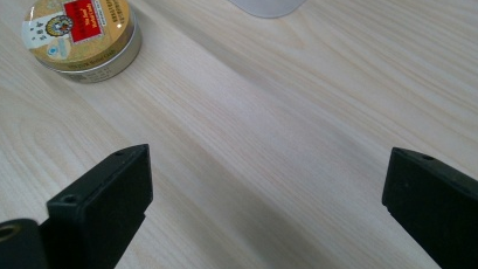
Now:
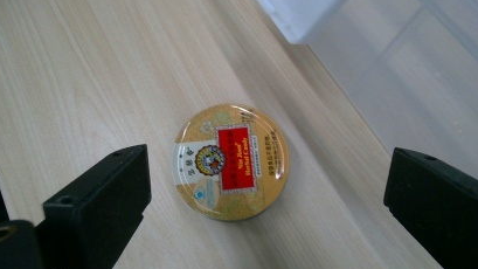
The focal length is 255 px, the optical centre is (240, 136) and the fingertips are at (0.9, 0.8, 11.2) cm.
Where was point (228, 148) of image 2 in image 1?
[75, 13]
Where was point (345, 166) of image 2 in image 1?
[194, 19]
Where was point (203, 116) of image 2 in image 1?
out of view
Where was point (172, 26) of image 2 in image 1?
out of view
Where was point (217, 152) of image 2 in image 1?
[66, 19]
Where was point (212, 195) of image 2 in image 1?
[64, 48]
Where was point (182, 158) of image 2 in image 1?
[33, 30]
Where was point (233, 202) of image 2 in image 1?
[84, 48]
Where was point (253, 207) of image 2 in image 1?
[101, 46]
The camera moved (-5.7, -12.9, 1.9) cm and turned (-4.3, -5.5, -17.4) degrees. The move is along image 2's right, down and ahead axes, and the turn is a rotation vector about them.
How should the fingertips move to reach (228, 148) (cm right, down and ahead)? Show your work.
Same point in image 1: (75, 13)
Lens distortion: small
Without the rotation = (75, 13) rotated by (4.3, 5.5, 17.4) degrees = (147, -45)
Parallax in y = -45 - 148 = -193 px
Pixels from centre = -45 - 136 = -181 px
Depth = (focal length * move down - pixels from centre * move ahead) / parallax = (255 * (-12.9) - (-181) * 1.9) / (-193) = (-3289.5 - (-343.9)) / (-193) = -2945.6 / (-193) = 15.3 cm
Right of the camera = (x - centre x) * depth / focal length = (228 - 240) * 15.3 / 255 = -0.7 cm
Down from the camera = (y - centre y) * depth / focal length = (148 - 136) * 15.3 / 255 = 0.7 cm
From the fingertips = (right, down, depth) - fingertips = (-0.7, 0.7, 15.3) - (0.9, 0.8, 11.2) = (-1.6, -0.1, 4.1) cm
If I closed now, would that point be between the fingertips? no
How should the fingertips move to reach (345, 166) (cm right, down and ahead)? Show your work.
Same point in image 1: (194, 19)
Lens distortion: small
Without the rotation = (194, 19) rotated by (4.3, 5.5, 17.4) degrees = (258, -9)
Parallax in y = -9 - 166 = -175 px
Pixels from centre = -9 - 136 = -145 px
Depth = (focal length * move down - pixels from centre * move ahead) / parallax = (255 * (-12.9) - (-145) * 1.9) / (-175) = (-3289.5 - (-275.5)) / (-175) = -3014 / (-175) = 17.2 cm
Right of the camera = (x - centre x) * depth / focal length = (345 - 240) * 17.2 / 255 = 7.1 cm
Down from the camera = (y - centre y) * depth / focal length = (166 - 136) * 17.2 / 255 = 2.0 cm
From the fingertips = (right, down, depth) - fingertips = (7.1, 2.0, 17.2) - (0.9, 0.8, 11.2) = (6.2, 1.2, 6.0) cm
If I closed now, would that point be between the fingertips? no
